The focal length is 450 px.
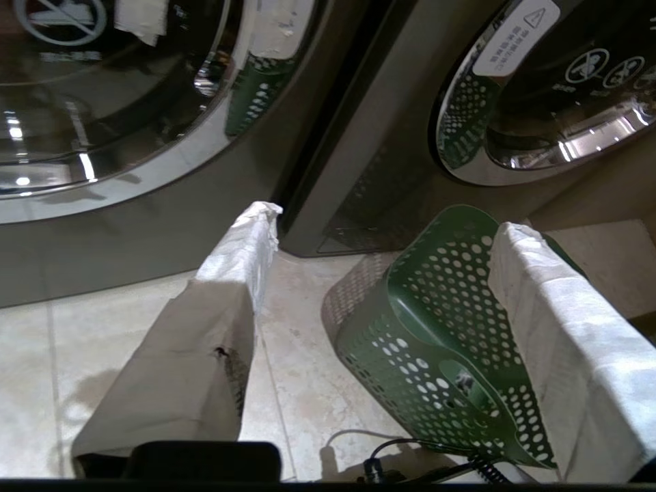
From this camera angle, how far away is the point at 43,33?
32.6 cm

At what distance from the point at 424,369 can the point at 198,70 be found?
0.482 meters

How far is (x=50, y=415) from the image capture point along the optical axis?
0.675 metres

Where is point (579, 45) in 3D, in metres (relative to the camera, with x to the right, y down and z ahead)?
(0.279, -0.222, 0.486)

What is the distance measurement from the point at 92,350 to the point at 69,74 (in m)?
0.506

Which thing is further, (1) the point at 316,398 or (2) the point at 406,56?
(1) the point at 316,398

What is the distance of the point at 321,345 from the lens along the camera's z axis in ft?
2.801

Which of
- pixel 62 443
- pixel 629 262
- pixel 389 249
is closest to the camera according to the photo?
pixel 62 443

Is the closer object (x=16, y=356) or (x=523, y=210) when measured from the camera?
(x=16, y=356)

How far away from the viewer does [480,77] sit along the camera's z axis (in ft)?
1.568

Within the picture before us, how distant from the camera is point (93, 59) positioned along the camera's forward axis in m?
0.359

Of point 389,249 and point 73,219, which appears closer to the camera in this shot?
point 73,219

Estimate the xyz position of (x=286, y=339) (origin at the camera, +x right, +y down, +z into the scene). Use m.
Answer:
(-0.076, 0.172, 0.838)

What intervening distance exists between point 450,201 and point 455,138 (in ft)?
0.733

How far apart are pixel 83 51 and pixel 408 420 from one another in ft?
2.312

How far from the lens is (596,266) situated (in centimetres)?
119.4

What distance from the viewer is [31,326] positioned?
0.718 meters

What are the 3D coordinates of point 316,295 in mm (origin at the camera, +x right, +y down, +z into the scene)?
(-23, 97, 898)

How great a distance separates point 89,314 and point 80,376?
0.101 m

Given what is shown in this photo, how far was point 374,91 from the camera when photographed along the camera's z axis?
1.620ft

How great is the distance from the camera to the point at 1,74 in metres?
0.347

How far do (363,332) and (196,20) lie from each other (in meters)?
0.504

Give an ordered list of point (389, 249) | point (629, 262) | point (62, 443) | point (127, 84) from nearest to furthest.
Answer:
point (127, 84) → point (62, 443) → point (389, 249) → point (629, 262)
